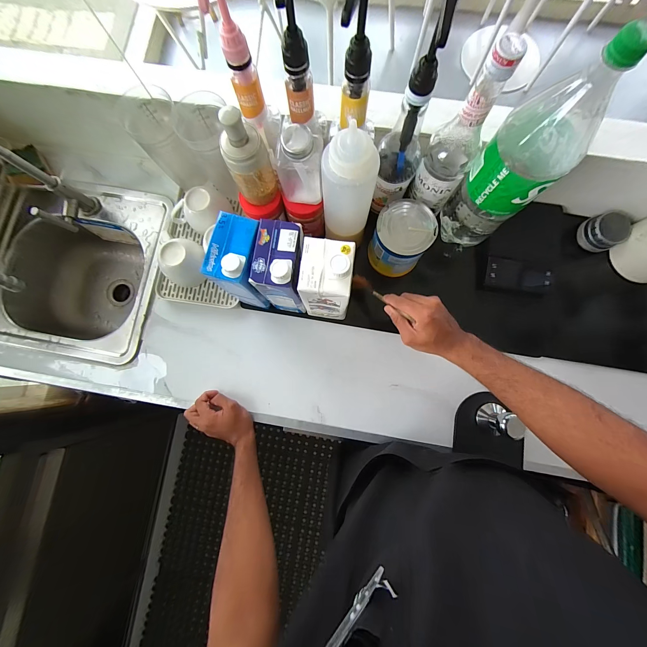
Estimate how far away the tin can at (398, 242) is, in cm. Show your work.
Edges: (403, 198), (403, 275)
Actual span ≈ 14.2 cm
Apparent span = 275 - 198 = 77 px
Focal length ≈ 280 px
Depth = focal length * actual span / apparent span = 280 * 14.2 / 77 = 51.6 cm
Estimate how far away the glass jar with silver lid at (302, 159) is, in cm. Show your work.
Edges: (299, 124), (298, 203)
Actual span ≈ 11.9 cm
Apparent span = sqrt((299 - 298)^2 + (203 - 124)^2) = 79 px
Depth = focal length * actual span / apparent span = 280 * 11.9 / 79 = 42.2 cm
